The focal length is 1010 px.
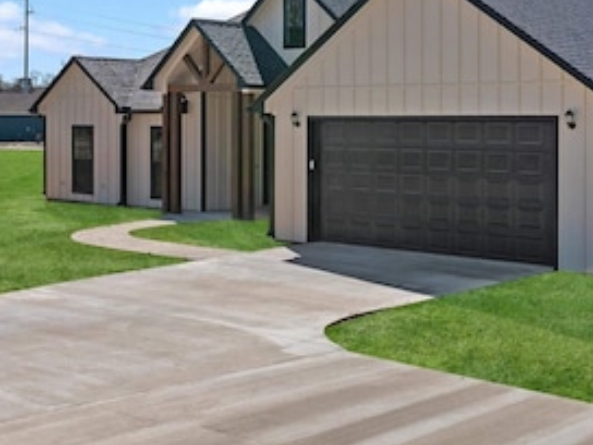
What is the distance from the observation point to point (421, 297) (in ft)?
39.6

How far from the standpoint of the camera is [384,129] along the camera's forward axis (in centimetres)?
1622

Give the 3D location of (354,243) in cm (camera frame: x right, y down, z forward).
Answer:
(97, 34, 1691)

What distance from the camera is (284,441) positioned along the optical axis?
6.96 metres

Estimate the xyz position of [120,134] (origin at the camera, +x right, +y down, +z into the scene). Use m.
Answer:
(-4.32, -2.18, 24.77)

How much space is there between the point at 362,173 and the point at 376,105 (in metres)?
1.23

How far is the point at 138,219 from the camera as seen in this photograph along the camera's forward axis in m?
22.0

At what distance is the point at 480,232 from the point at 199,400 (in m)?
7.90

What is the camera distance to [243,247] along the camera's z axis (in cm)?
1700

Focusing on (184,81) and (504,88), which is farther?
(184,81)

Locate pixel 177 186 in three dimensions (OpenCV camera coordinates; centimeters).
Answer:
(-269, -83, 2284)

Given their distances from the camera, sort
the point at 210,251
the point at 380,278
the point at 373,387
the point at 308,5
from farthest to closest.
the point at 308,5 > the point at 210,251 > the point at 380,278 > the point at 373,387

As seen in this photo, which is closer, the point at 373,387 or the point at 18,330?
the point at 373,387

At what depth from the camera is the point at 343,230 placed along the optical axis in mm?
17089

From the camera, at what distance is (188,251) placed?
16.5m

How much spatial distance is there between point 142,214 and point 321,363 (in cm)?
1439

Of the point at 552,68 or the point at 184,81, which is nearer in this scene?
the point at 552,68

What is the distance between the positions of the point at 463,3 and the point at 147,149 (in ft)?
38.8

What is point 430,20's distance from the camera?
15.0 meters

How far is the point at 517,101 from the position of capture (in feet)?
46.1

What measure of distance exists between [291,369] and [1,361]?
8.82 ft

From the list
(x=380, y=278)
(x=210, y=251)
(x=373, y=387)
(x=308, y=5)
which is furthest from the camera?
(x=308, y=5)

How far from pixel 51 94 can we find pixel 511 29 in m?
15.9
